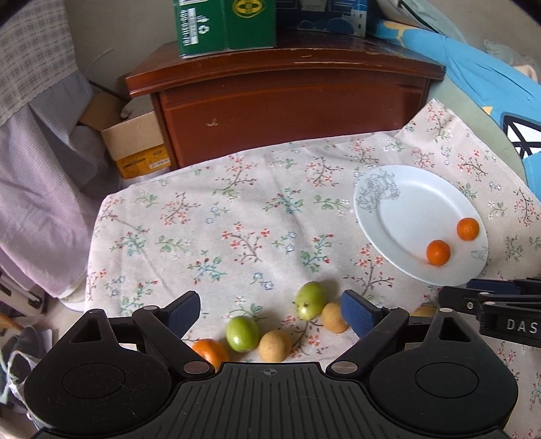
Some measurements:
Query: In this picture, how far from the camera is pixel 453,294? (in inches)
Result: Estimated at 6.2 in.
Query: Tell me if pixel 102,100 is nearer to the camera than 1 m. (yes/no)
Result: Yes
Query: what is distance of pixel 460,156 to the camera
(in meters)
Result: Around 0.321 m.
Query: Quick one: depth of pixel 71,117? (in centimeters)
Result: That's 32.1 cm.
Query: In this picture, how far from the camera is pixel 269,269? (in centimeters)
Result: Somewhere near 26.1 cm.
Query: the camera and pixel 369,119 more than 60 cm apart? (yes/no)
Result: No
